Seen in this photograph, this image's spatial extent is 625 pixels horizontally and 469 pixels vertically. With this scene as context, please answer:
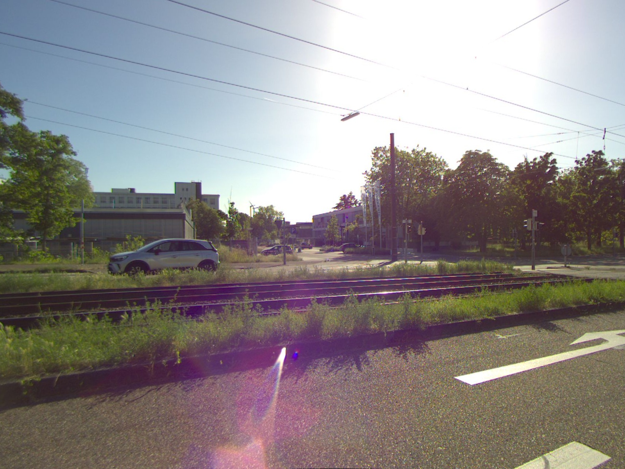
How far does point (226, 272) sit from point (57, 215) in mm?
16454

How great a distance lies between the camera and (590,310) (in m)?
7.83

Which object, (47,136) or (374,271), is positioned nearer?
(374,271)

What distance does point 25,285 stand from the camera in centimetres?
1037

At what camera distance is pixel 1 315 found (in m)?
7.28

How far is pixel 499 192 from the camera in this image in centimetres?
4402

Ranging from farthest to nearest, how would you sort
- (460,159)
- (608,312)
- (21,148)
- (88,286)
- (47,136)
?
(460,159) → (47,136) → (21,148) → (88,286) → (608,312)

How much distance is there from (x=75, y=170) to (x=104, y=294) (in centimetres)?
8599

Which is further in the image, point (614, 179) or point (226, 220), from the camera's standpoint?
point (614, 179)

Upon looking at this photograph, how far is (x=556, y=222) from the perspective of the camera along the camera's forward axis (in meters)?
56.9

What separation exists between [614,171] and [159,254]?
70.9m

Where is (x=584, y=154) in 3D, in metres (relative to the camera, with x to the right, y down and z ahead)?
(38.36, -10.92, 52.08)

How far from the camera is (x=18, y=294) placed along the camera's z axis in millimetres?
9313

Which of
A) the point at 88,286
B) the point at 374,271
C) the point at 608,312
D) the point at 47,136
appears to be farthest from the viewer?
the point at 47,136

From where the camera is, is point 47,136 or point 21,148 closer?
point 21,148

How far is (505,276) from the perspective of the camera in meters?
15.2

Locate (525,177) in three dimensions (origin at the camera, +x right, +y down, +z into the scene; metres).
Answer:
(25.75, -6.65, 45.10)

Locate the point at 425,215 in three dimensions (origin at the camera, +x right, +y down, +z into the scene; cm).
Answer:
(1717, -280, 5754)

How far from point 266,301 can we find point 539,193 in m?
43.6

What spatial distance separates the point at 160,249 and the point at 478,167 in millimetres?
41414

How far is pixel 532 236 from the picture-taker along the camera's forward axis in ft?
180

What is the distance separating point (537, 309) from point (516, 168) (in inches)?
1700

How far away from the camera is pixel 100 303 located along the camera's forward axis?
8.71m
